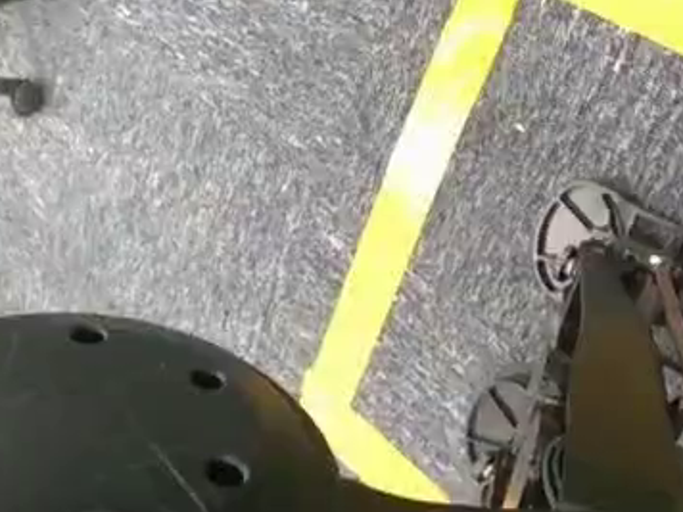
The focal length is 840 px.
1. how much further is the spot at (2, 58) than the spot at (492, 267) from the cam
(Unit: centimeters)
54.2 centimeters
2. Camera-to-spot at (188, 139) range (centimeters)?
95.5 centimeters
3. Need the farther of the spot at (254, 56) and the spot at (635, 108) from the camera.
the spot at (254, 56)
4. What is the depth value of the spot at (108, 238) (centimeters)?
108.6 centimeters
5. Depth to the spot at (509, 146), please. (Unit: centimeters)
66.7 centimeters
